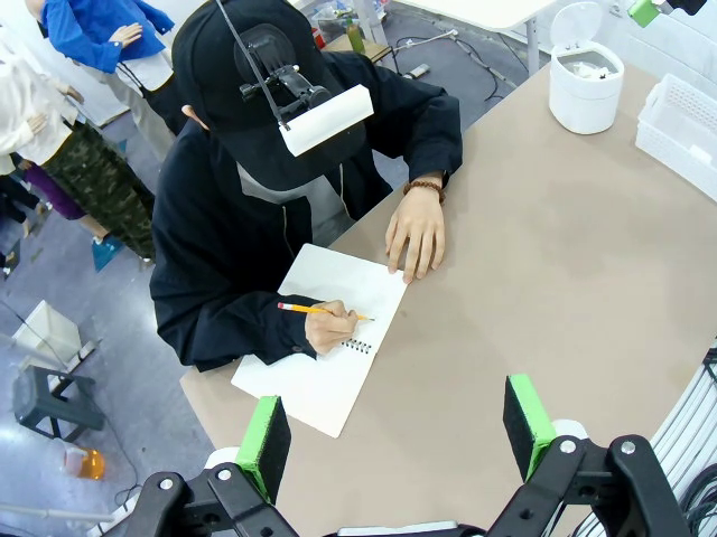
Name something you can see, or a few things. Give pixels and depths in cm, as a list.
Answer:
- notebook (326, 352): 58.0 cm

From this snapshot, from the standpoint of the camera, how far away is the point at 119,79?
1.411m

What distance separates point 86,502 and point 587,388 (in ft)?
7.278

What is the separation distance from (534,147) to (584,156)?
97 mm

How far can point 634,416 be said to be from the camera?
0.443 m

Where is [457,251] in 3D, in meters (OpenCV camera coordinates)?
(0.161, -0.036, 0.635)

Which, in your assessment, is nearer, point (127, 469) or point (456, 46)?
point (127, 469)

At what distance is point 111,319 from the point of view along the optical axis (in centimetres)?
196.0

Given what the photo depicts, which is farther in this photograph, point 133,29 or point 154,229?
point 133,29

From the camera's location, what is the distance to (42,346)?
5.559ft

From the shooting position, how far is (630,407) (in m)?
0.451

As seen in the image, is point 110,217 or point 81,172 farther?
point 110,217

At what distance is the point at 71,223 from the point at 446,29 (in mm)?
3077

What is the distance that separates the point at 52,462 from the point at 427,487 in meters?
2.310

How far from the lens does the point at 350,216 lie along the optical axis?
80.7cm

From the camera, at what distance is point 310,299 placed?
0.640m

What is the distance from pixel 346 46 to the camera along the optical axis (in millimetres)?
1894

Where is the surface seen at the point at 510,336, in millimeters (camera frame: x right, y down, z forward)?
(221, 90, 551)
